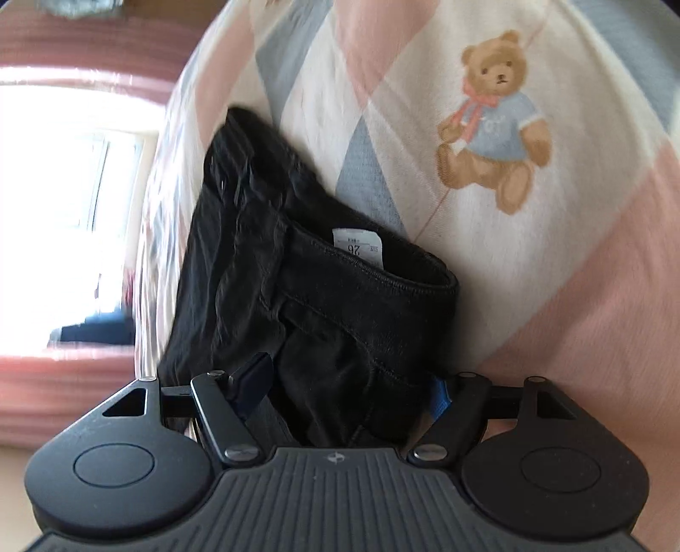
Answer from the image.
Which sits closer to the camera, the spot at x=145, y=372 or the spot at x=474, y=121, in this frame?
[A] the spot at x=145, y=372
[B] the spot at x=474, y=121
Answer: B
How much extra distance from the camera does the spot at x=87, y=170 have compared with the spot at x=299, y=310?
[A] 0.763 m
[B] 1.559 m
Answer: B
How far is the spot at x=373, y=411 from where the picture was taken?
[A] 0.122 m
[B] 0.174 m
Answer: A
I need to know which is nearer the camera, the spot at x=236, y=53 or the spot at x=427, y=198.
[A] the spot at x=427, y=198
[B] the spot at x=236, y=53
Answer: A
